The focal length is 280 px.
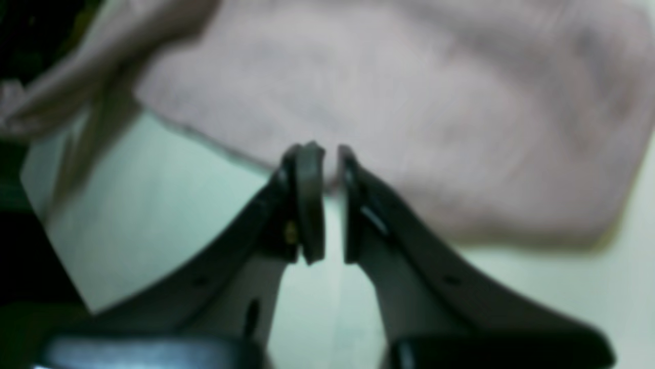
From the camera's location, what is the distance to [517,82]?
0.562 ft

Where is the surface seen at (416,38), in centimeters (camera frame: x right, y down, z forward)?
(6.5, -10.7, 20.4)

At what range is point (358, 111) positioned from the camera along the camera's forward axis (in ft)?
0.686

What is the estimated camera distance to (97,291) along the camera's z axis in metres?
0.286

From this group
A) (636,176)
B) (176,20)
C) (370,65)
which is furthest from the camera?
(176,20)

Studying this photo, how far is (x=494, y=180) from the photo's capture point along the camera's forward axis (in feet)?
0.540

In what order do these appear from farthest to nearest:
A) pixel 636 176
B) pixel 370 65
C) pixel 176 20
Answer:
pixel 176 20, pixel 370 65, pixel 636 176

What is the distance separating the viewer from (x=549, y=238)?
0.148 metres

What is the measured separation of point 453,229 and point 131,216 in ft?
0.989

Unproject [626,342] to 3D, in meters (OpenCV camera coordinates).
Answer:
(0.139, 0.073, 0.127)

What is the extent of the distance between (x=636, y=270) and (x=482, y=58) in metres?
0.142

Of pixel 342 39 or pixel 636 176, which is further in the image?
pixel 342 39

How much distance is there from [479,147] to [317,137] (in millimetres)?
112

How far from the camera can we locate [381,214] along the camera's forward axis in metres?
0.081

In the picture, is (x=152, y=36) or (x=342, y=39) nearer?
(x=342, y=39)

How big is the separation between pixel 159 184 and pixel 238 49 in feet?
0.509

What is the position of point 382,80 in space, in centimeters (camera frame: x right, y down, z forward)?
(4.0, -7.7, 20.7)

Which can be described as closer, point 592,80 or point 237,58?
point 592,80

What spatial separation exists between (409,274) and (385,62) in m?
0.185

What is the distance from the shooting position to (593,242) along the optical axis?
0.140m

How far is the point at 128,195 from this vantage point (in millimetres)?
296

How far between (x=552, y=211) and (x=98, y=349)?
0.621 feet

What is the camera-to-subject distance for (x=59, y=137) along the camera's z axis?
1.254 feet
